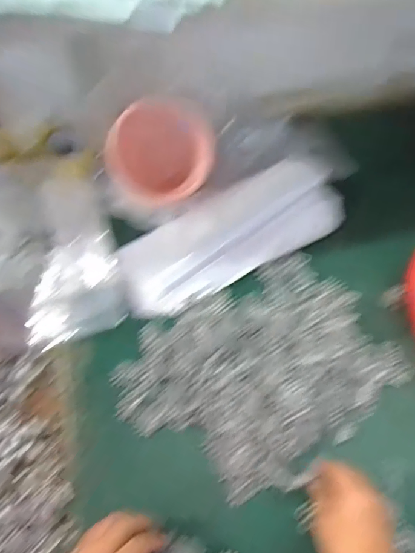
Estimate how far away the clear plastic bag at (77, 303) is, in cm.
62.3
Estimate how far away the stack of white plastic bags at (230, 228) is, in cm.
63.3
